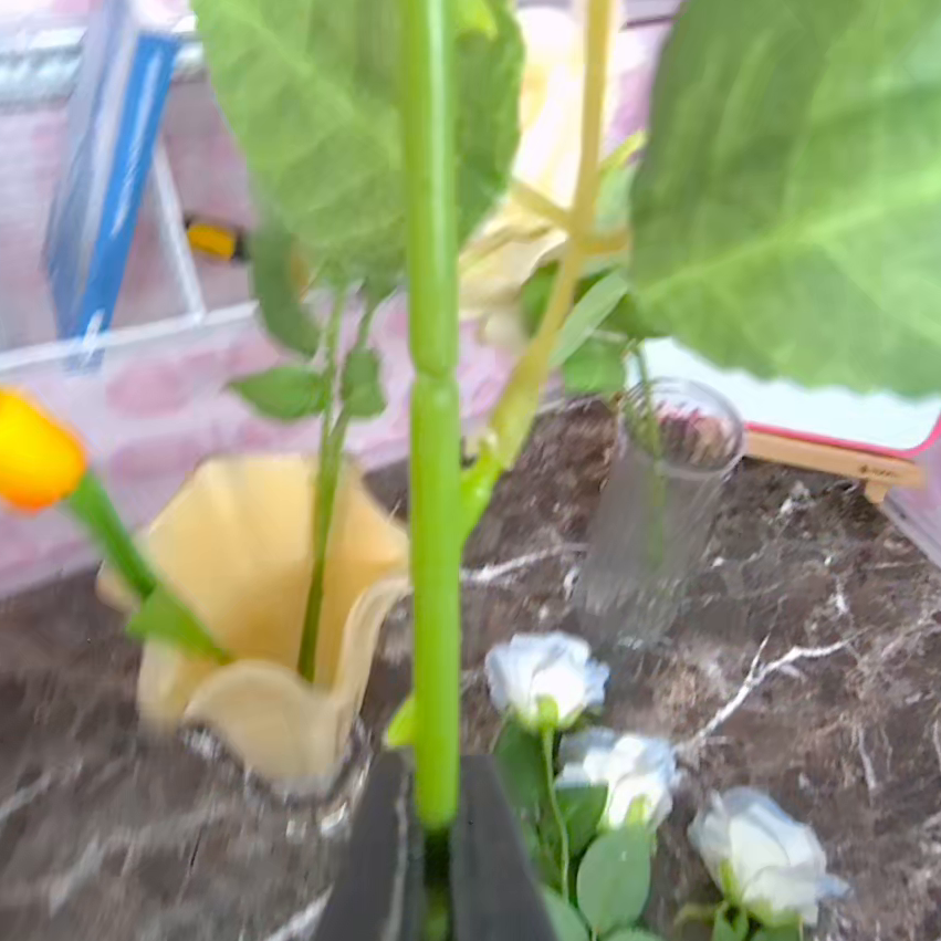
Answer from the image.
Query: Slicing the image top to bottom at a point between the creamy yellow vase and the white-bluish rose at x=764, y=855, would the creamy yellow vase be in the left or right half?
Result: left
Query: If the arm adds an item to the left end of the row formed by the white-bluish rose at x=764, y=855 and the creamy yellow vase, which one does it go next to, the creamy yellow vase or the white-bluish rose at x=764, y=855?
Result: the creamy yellow vase
Query: If the photo were a map with north at the top, would the white-bluish rose at x=764, y=855 be north of the creamy yellow vase?
Result: no
Query: If this image were a map with north pointing down, which of the white-bluish rose at x=764, y=855 or the creamy yellow vase would lie further north?
Result: the white-bluish rose
